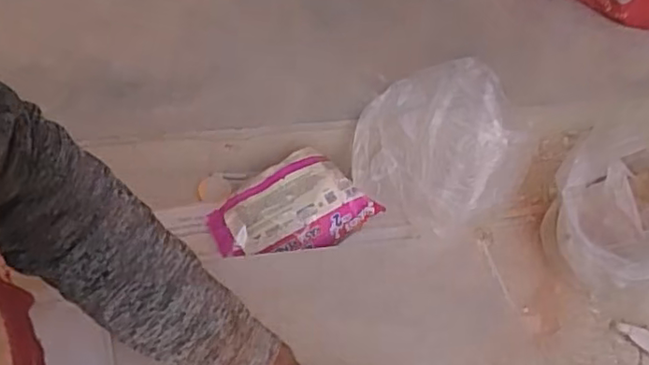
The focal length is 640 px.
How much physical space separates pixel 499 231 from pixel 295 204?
0.24 meters

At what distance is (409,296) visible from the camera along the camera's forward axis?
62.0 centimetres

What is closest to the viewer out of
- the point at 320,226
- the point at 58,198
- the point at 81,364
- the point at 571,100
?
the point at 58,198

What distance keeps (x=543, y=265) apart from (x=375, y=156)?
22.2cm

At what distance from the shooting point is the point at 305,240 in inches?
26.32

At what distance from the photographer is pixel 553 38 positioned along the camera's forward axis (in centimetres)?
84.1

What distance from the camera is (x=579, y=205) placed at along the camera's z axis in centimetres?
63.8

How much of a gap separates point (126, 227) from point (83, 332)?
255 mm

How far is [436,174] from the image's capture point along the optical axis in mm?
711

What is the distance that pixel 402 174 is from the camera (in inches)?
26.90

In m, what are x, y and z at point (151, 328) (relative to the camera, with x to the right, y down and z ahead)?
(-0.109, 0.091, 0.400)

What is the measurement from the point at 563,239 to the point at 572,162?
8.4 centimetres

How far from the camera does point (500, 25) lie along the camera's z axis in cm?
85.0

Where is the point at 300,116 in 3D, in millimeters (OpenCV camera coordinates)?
(-27, -74, 718)

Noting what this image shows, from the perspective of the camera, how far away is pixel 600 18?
2.902 feet

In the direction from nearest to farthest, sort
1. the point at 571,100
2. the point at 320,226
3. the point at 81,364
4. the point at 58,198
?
the point at 58,198 < the point at 81,364 < the point at 320,226 < the point at 571,100

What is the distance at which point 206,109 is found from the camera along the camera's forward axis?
71.3 centimetres

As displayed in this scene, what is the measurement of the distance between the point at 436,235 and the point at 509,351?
14.0 centimetres

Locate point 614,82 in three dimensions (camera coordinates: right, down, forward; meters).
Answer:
(0.357, -0.123, 0.786)

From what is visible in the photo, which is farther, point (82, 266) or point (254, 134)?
point (254, 134)

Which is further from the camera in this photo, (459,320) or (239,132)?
(239,132)

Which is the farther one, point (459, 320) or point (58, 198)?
point (459, 320)

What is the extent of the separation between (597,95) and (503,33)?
146mm
